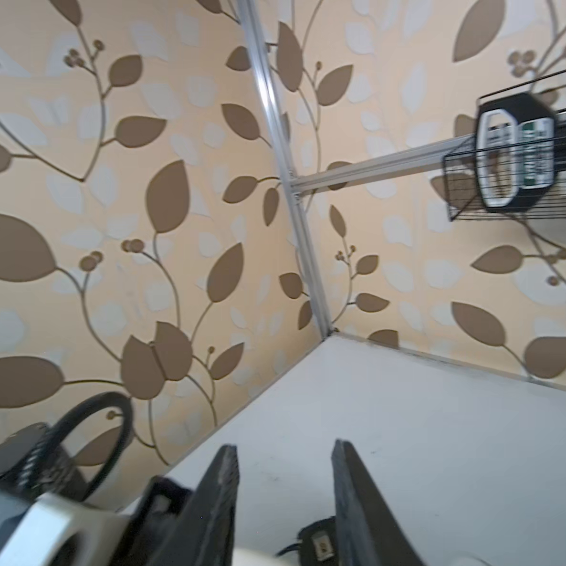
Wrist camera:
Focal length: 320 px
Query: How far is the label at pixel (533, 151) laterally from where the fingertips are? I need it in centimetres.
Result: 28.6cm right
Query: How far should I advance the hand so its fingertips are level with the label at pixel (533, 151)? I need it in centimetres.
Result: 32.6cm
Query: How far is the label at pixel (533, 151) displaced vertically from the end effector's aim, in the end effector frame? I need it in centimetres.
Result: 4.3cm up
